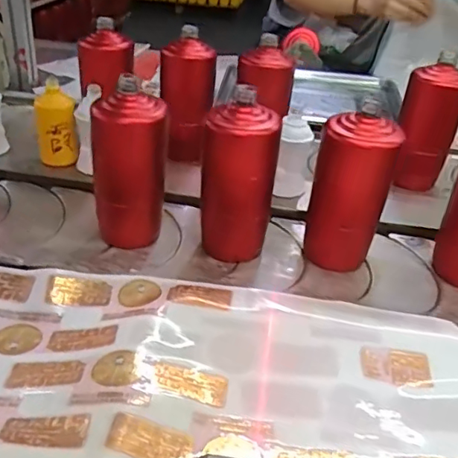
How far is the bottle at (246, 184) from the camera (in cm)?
59.7
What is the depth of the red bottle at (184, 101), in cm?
81.6
